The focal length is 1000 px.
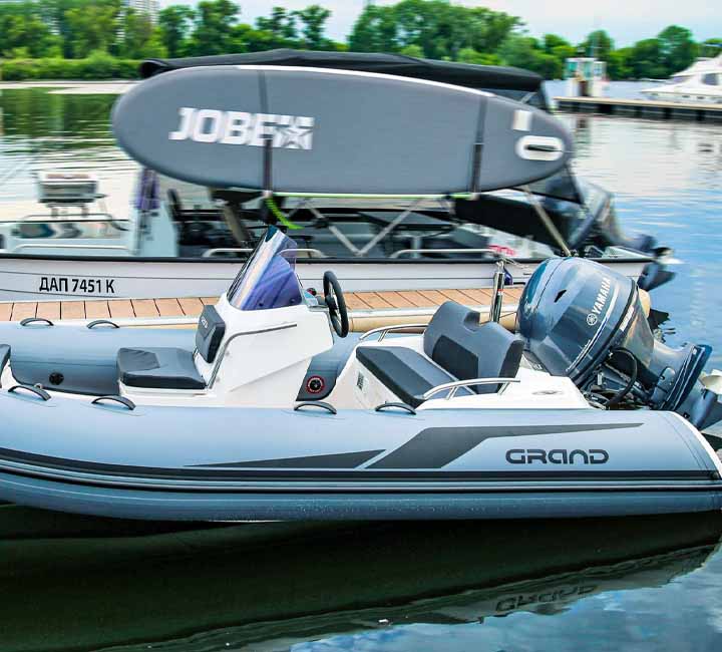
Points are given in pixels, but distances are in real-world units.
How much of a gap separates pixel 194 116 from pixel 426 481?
396 cm

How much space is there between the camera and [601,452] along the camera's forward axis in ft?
16.7

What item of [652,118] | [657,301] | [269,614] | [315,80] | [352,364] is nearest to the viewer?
[269,614]

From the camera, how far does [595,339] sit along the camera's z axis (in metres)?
5.88

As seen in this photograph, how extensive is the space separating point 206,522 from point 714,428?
146 inches

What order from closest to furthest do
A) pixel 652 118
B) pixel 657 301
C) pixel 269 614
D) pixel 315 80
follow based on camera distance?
pixel 269 614 < pixel 315 80 < pixel 657 301 < pixel 652 118

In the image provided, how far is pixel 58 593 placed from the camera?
4.64 meters

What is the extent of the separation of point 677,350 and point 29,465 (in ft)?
12.5

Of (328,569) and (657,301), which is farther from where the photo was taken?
(657,301)

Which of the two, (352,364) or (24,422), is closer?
(24,422)

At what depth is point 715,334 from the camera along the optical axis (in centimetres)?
932

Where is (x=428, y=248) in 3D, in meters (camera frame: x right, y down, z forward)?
(0.59, -0.68, 8.75)

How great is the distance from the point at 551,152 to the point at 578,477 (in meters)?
4.00

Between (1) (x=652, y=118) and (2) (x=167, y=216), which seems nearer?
(2) (x=167, y=216)

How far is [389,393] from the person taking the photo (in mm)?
5430

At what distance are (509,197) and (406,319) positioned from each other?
1.60m

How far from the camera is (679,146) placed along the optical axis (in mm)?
27359

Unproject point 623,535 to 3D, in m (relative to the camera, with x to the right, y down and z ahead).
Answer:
(1.42, 1.13, 5.38)

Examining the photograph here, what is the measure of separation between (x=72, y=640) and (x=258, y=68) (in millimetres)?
4840

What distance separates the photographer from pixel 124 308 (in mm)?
7891

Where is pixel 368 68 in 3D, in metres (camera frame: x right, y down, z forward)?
(0.06, -2.18, 8.43)

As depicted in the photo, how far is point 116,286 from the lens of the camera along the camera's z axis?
320 inches

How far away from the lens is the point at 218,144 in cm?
770
